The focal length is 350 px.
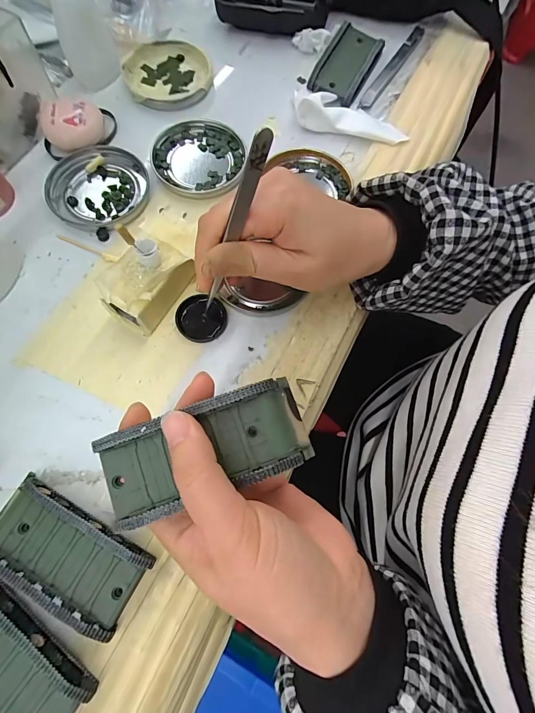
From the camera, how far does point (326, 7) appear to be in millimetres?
349

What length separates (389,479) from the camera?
275mm

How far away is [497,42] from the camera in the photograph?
1.228 feet

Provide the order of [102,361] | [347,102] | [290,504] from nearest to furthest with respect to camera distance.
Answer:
[290,504] → [102,361] → [347,102]

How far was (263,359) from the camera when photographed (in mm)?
250

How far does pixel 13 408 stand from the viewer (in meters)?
0.233

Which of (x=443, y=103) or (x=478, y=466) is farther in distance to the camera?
(x=443, y=103)

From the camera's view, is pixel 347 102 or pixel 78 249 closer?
pixel 78 249

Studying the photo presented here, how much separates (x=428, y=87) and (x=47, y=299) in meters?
0.390

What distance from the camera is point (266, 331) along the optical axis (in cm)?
25.6

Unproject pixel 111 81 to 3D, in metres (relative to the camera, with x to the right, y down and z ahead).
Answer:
(-0.143, -0.253, 0.318)

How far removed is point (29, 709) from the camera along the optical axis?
0.562 ft

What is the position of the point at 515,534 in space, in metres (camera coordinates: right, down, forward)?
(0.096, 0.070, 0.135)

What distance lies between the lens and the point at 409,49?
13.88 inches

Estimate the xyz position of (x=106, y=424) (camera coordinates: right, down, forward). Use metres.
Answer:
(-0.108, 0.045, 0.231)

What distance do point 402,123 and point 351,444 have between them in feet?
1.041

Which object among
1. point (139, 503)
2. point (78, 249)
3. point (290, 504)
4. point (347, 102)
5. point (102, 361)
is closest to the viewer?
point (139, 503)

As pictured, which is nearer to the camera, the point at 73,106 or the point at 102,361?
the point at 102,361

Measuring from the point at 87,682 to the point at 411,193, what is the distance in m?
0.331

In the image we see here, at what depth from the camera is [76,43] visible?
0.948ft

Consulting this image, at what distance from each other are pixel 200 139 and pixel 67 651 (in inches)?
14.88

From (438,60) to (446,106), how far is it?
67mm

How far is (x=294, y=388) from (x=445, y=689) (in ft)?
0.540
